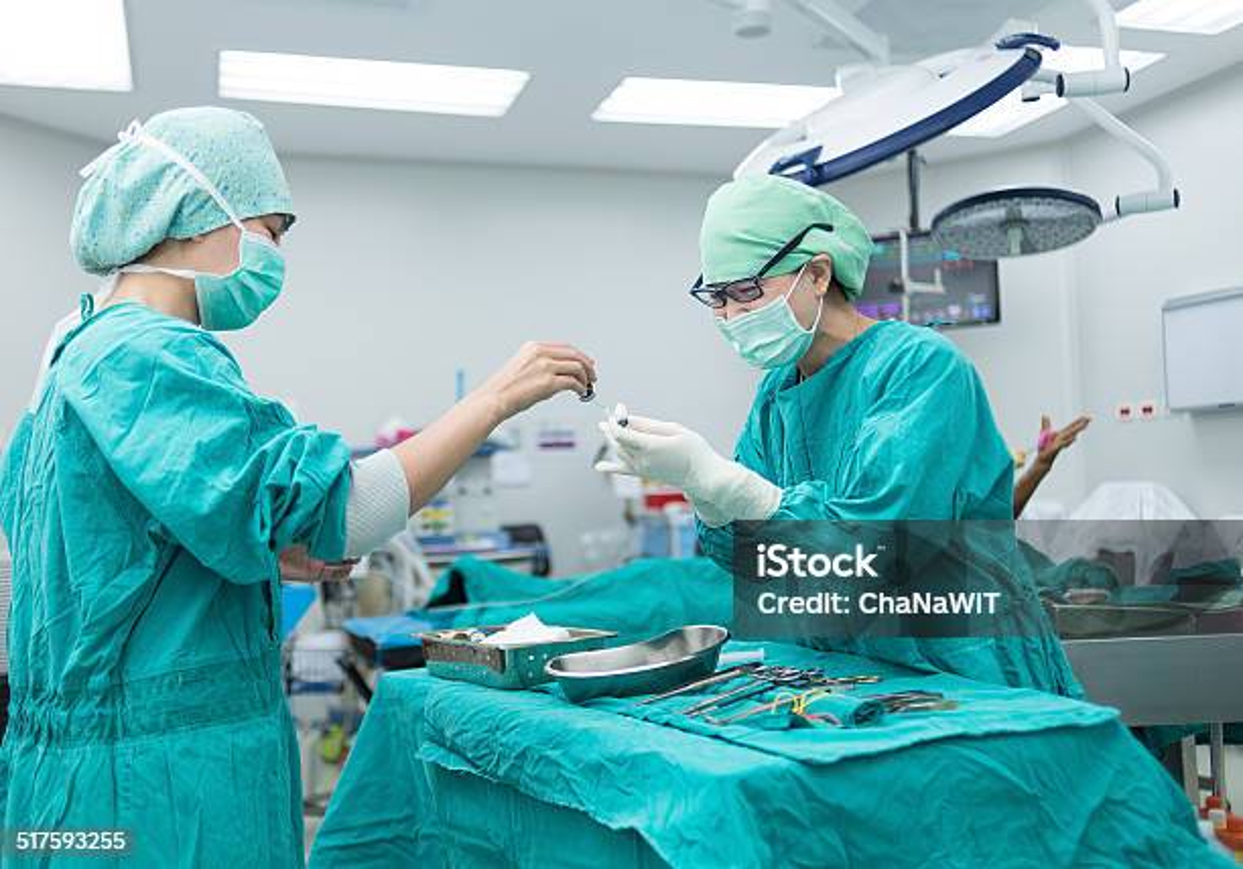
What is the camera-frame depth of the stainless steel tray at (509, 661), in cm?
184.9
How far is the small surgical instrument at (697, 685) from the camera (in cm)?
168.0
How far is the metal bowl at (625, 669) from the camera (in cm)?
173.4
